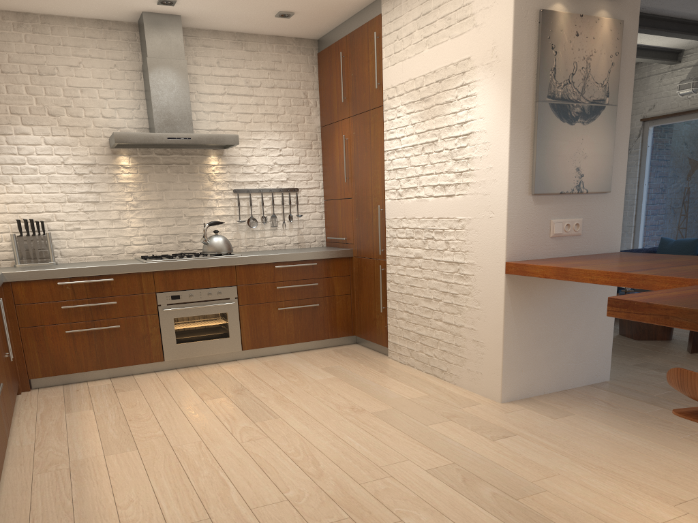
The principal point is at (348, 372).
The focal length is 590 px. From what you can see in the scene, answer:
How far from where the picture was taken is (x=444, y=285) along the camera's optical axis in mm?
4271

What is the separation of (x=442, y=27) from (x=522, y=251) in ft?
5.17

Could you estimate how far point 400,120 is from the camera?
4.47m

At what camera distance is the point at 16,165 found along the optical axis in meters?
4.73

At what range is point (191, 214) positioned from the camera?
17.7ft

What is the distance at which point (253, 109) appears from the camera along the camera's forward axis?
5.43 m

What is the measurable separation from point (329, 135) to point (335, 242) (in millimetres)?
979

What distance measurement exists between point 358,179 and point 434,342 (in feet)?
5.62

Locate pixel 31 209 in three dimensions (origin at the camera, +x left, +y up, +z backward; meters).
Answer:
(2.59, 1.33, -4.84)

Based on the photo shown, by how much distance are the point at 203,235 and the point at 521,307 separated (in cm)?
274

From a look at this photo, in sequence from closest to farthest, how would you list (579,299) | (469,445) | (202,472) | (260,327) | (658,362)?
(202,472)
(469,445)
(579,299)
(658,362)
(260,327)

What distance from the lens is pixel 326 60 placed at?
541 centimetres

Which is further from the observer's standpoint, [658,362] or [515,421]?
[658,362]

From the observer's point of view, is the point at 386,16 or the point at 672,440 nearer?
the point at 672,440

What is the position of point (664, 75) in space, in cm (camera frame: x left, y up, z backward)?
(-407, 383, -767)

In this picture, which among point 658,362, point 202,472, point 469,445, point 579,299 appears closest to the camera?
point 202,472

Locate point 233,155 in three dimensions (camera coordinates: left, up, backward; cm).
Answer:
(106, 199, -545)

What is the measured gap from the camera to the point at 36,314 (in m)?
4.49

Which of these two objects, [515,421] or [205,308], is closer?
[515,421]

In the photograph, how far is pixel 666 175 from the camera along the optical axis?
7.94 m

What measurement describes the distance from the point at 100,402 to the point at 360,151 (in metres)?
2.95

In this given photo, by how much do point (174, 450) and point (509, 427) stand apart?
1925 mm

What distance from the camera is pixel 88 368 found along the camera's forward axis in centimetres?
474
